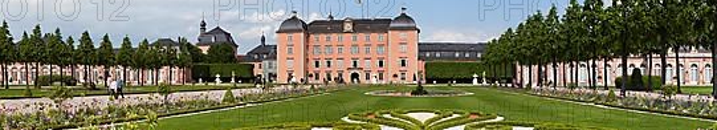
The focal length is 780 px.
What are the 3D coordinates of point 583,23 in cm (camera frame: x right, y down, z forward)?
(1055, -196, 3668)

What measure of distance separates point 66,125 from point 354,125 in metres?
5.87

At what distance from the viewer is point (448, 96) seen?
3609 centimetres

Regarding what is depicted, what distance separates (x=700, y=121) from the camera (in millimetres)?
17295

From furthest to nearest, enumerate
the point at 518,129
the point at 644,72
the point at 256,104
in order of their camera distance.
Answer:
the point at 644,72 → the point at 256,104 → the point at 518,129

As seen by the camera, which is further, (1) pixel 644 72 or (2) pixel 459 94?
(1) pixel 644 72

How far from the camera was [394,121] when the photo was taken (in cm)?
1567

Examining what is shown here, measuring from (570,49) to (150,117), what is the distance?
123 feet

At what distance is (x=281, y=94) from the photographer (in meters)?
36.7

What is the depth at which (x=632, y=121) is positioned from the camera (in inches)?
679

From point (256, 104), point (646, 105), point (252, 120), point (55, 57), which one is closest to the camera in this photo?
point (252, 120)

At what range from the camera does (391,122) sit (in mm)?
15409

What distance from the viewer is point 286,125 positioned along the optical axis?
1467 cm

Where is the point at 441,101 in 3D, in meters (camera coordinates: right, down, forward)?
(3.15, 1.37, 29.43)

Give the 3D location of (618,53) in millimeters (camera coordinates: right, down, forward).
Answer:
(12837, -557, 38758)

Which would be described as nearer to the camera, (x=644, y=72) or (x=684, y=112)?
(x=684, y=112)

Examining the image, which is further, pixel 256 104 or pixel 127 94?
pixel 127 94

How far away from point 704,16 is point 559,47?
1889 centimetres

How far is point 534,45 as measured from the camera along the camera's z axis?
47.8 m

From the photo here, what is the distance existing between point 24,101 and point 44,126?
14424 millimetres

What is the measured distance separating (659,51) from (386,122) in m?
32.5

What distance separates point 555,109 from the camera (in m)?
23.0

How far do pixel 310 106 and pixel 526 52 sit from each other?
2752 centimetres
